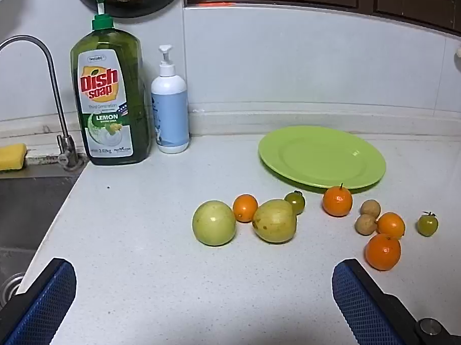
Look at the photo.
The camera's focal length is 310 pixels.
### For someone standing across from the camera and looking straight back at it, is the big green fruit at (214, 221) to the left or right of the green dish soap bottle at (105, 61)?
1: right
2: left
2

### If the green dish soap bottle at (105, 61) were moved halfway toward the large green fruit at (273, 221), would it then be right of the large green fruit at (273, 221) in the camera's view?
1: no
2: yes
1

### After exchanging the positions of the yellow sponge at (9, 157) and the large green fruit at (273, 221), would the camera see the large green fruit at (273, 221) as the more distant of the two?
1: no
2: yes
2

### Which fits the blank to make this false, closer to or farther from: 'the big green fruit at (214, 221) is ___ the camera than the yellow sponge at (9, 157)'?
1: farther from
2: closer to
1

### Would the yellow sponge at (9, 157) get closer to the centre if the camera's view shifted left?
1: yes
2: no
1

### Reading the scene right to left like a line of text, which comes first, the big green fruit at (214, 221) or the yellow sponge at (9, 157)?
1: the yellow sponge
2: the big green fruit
2

